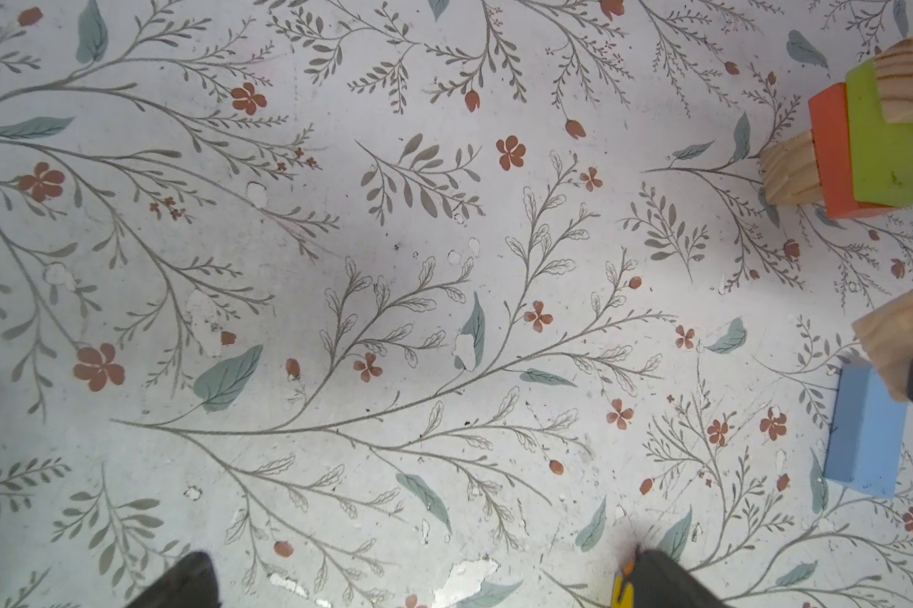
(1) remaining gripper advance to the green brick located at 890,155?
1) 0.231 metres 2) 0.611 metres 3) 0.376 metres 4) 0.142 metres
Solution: 4
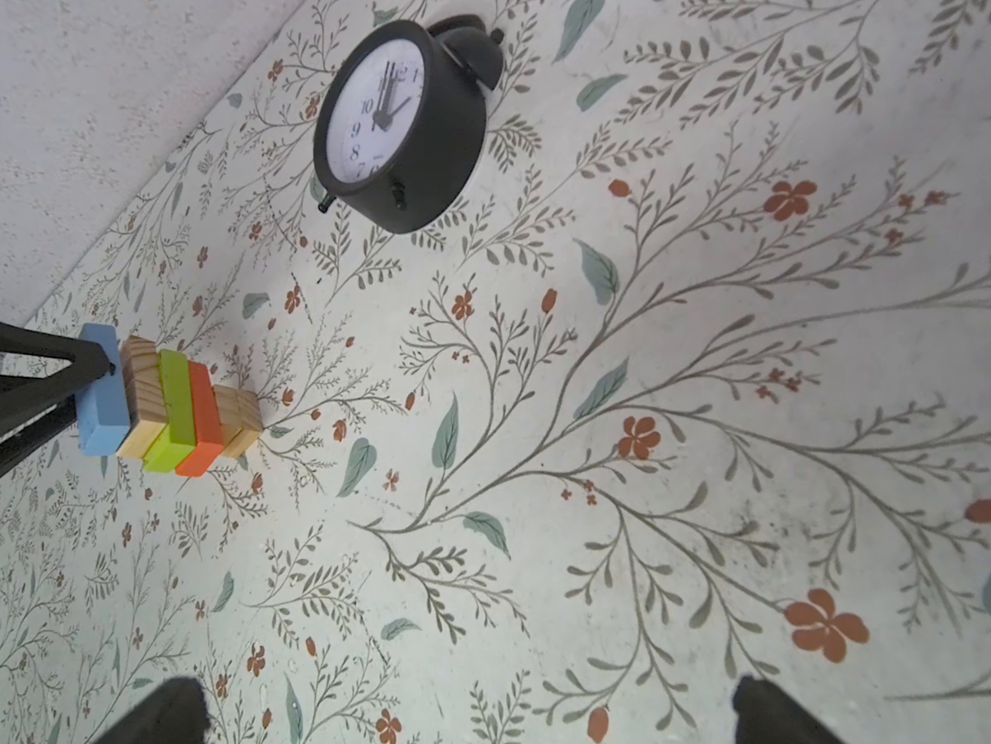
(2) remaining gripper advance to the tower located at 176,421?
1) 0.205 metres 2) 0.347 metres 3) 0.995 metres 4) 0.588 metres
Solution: 1
